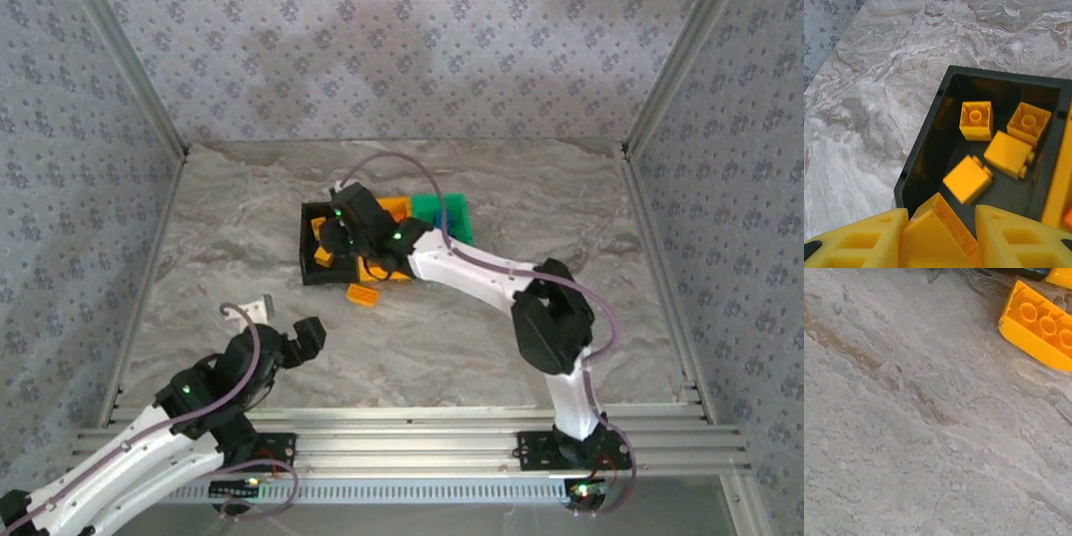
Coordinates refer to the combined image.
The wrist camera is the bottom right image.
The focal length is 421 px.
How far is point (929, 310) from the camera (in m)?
0.257
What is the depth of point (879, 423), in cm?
21.9
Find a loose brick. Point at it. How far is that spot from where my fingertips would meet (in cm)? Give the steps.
Where the fingertips would meet: at (956, 507), depth ≈ 9.3 cm
Loose brick: at (1043, 326), depth ≈ 27.5 cm
Forward = object depth - fingertip depth = 27.5 - 9.3 = 18.2 cm
Right of the fingertips ≈ 6.0 cm
Down from the fingertips ≈ -5.1 cm
Distance = sqrt(forward^2 + right^2 + down^2) = sqrt(18.2^2 + 6.0^2 + (-5.1)^2) = 19.8 cm
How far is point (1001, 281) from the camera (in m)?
0.291
